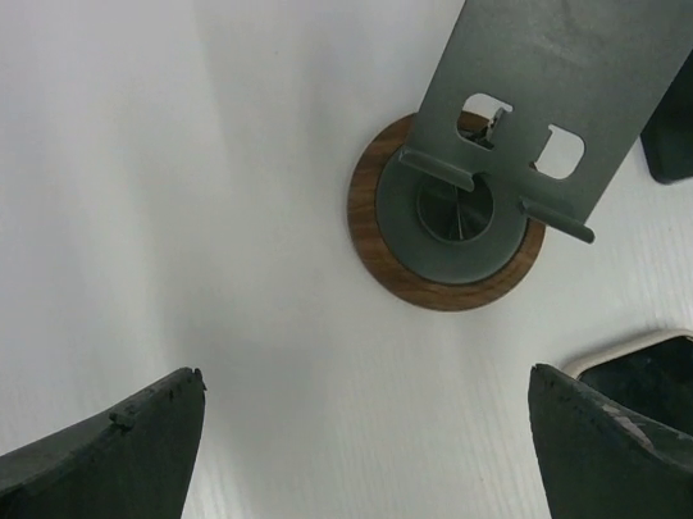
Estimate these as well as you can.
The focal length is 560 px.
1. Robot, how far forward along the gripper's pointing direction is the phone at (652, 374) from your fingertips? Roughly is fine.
It's 2 in.
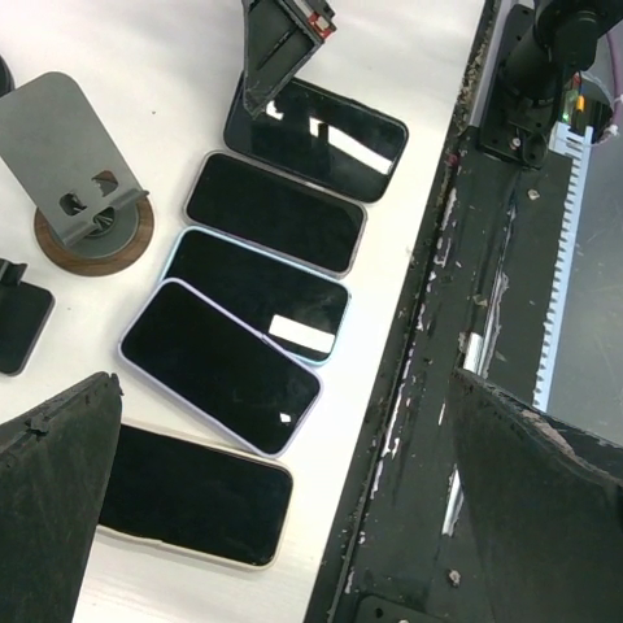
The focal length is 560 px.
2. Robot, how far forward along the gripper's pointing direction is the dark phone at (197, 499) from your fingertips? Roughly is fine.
It's 3 in.
